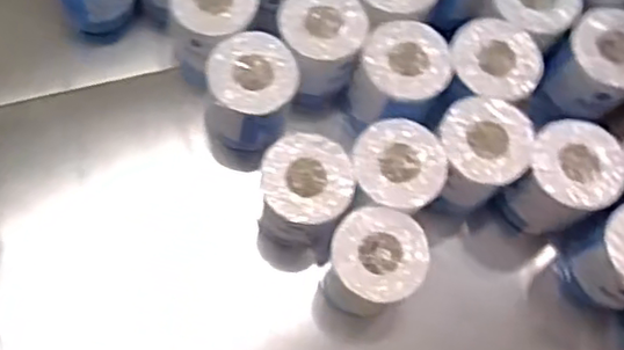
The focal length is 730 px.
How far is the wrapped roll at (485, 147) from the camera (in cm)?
79.9
